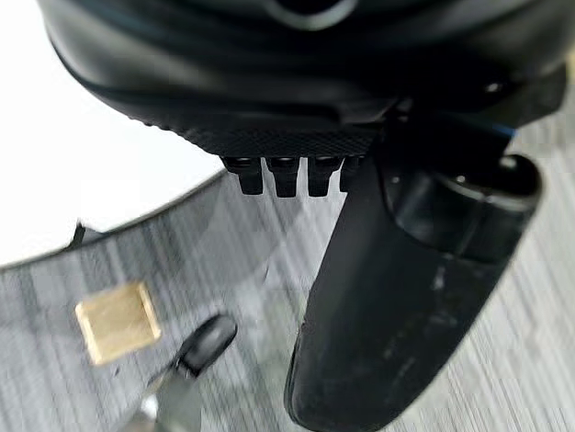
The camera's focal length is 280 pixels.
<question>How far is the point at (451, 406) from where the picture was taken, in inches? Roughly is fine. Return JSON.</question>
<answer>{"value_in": 25}</answer>
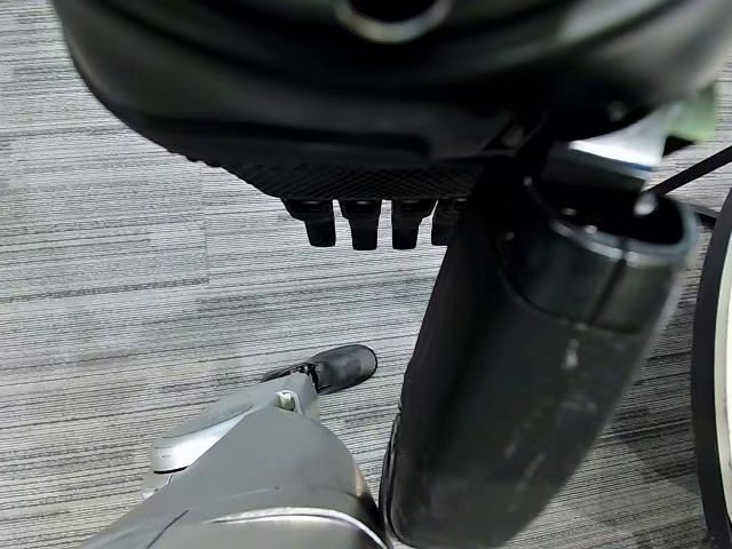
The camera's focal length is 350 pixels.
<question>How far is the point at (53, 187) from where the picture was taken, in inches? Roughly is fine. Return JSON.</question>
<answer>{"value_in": 23}</answer>
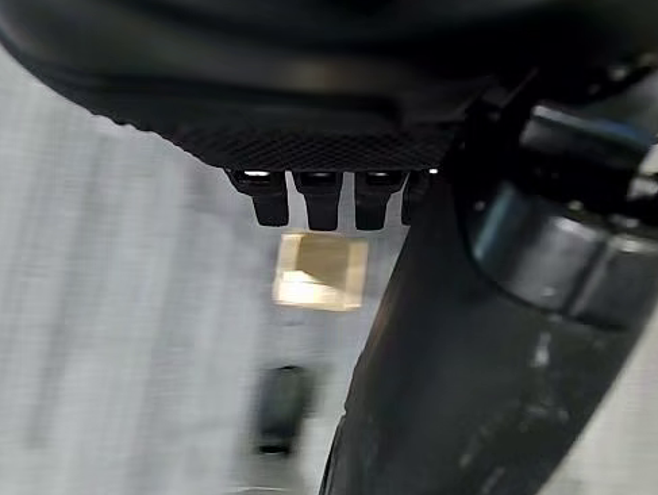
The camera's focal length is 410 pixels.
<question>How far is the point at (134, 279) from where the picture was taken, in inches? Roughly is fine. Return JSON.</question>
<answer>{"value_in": 24}</answer>
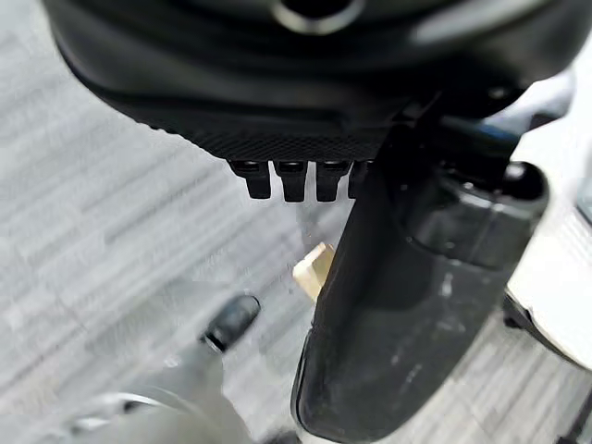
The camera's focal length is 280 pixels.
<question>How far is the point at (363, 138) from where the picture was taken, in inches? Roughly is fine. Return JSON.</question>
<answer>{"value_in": 3}</answer>
